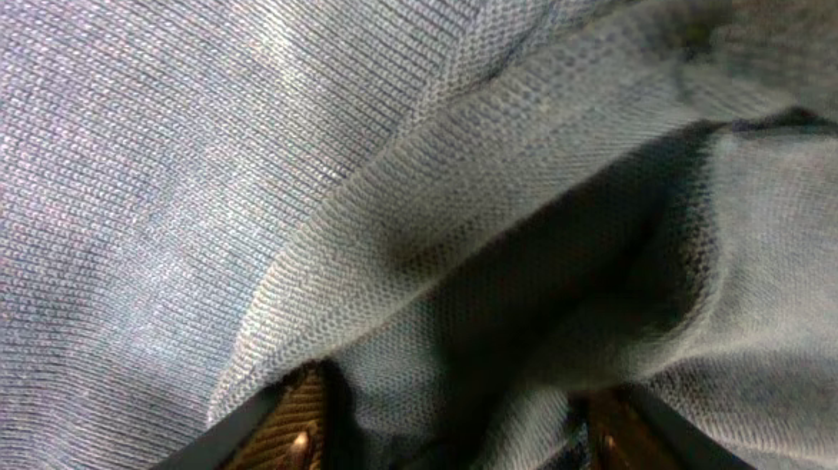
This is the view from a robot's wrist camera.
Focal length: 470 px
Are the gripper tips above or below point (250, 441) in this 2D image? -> In the 2D image, the gripper tips are above point (250, 441).
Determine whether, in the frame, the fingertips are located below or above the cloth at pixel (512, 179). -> The fingertips appear below the cloth at pixel (512, 179) in the frame.
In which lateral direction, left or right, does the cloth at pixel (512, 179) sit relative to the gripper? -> Right!
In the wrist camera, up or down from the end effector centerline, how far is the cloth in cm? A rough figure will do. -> Roughly 4 cm up.
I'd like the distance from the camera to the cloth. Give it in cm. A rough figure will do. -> Approximately 8 cm.
